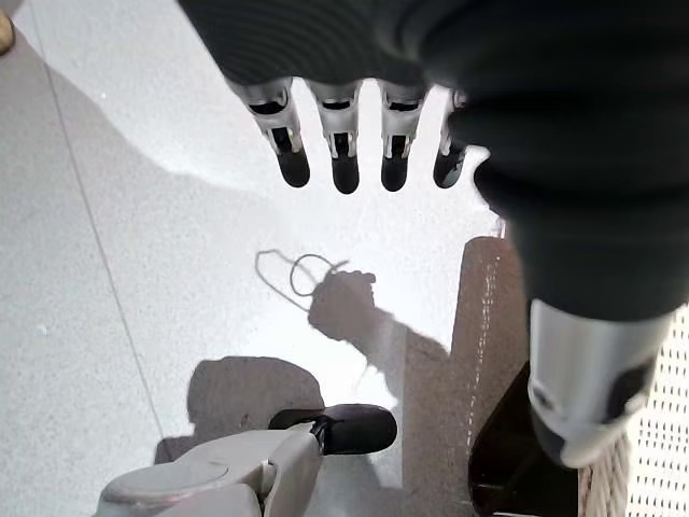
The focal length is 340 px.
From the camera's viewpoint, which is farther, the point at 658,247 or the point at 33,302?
the point at 33,302

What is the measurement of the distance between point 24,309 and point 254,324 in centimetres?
35.5

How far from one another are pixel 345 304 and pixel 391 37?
506mm

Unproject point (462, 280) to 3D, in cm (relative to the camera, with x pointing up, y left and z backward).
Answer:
(-0.5, -19.1, -58.2)

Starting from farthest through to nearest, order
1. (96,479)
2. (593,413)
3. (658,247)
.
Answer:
(96,479), (593,413), (658,247)

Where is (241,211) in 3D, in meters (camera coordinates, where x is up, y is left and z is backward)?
(0.114, 0.190, -0.583)

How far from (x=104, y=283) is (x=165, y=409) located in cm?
22.4

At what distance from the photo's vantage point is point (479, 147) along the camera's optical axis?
0.222 ft

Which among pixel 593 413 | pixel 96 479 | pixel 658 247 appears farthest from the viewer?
pixel 96 479

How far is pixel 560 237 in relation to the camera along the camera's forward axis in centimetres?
6.6

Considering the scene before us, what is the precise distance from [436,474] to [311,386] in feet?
0.769

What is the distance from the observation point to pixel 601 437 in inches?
3.81

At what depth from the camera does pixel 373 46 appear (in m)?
0.073

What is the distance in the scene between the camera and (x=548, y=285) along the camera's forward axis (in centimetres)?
7.5

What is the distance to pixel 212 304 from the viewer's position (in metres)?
0.548

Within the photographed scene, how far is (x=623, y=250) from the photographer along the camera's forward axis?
2.45 inches

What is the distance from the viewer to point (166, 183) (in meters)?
0.586

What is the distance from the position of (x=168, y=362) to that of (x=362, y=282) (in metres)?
0.329

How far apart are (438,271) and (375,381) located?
0.703ft

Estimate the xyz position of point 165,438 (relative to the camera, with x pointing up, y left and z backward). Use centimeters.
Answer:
(-23.8, 27.5, -49.9)

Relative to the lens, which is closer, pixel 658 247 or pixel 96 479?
pixel 658 247

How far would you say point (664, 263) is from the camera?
6.2 cm
